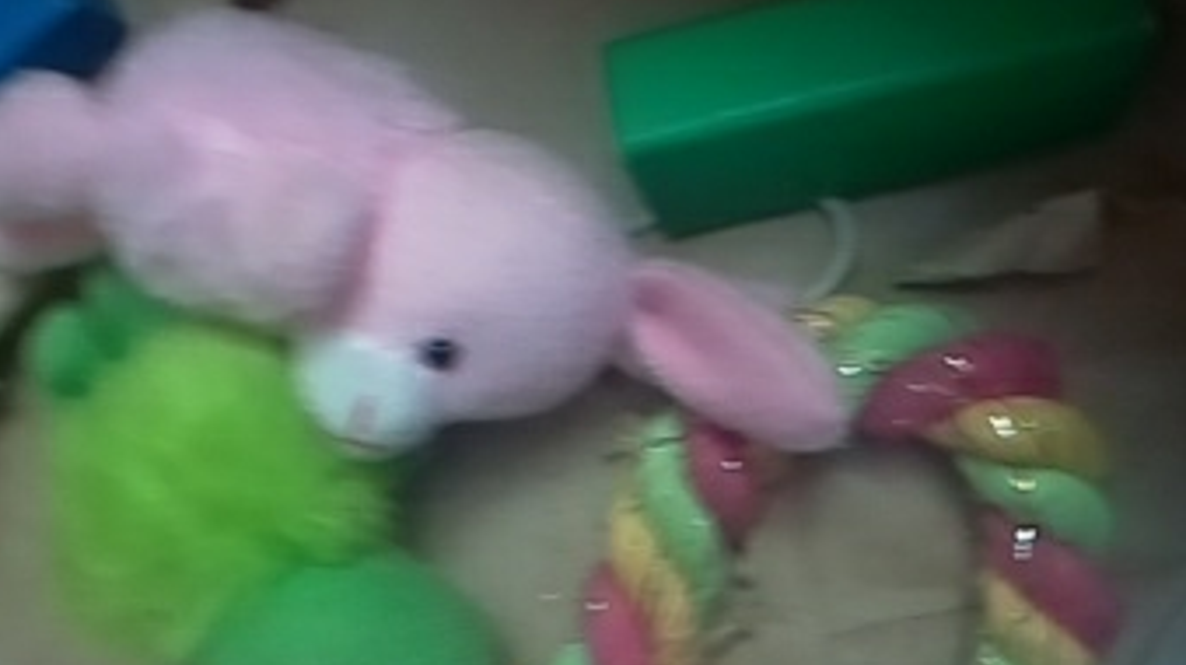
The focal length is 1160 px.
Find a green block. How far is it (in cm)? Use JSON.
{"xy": [939, 71], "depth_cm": 12.2}
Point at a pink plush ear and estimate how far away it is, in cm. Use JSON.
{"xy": [704, 341], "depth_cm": 12.8}
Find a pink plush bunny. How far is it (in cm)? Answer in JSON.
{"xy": [271, 176], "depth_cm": 11.5}
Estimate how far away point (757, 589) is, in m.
0.152
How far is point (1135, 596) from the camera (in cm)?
14.5
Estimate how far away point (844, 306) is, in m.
0.135
